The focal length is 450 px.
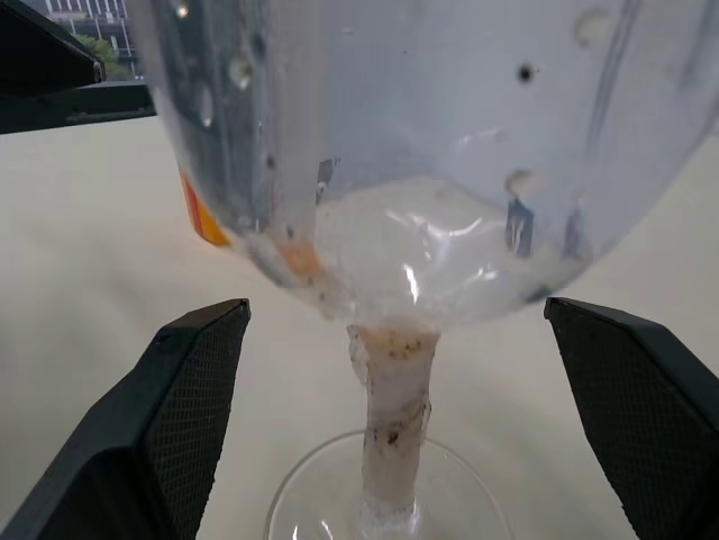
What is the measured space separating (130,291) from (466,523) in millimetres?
196

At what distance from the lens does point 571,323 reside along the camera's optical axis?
0.305 ft

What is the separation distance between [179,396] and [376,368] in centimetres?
4.3

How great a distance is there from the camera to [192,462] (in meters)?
0.069

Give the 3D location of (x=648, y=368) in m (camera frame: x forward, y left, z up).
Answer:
(0.069, -0.047, -0.015)

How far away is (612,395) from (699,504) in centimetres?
2.1

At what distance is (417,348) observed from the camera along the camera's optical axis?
0.302ft

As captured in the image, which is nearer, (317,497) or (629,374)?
(629,374)

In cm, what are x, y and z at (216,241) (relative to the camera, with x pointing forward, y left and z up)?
(28.7, 8.9, 2.2)

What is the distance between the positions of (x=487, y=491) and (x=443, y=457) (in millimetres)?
16

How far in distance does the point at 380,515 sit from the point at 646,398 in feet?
0.279

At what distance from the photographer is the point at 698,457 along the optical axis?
59mm

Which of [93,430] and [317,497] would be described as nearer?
[93,430]

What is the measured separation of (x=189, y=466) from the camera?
0.068 metres

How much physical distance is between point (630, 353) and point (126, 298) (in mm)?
226

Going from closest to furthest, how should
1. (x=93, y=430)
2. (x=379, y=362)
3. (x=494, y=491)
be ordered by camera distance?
(x=93, y=430) → (x=379, y=362) → (x=494, y=491)

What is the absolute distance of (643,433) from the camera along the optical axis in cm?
6.9

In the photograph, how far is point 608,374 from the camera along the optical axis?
0.079 meters

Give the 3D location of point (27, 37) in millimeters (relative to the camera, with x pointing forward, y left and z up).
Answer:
(129, 97, 72)

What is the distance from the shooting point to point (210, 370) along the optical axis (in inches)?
3.09

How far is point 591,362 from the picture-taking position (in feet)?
0.279

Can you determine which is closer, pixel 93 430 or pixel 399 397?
pixel 93 430

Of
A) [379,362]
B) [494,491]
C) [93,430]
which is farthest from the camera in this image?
[494,491]
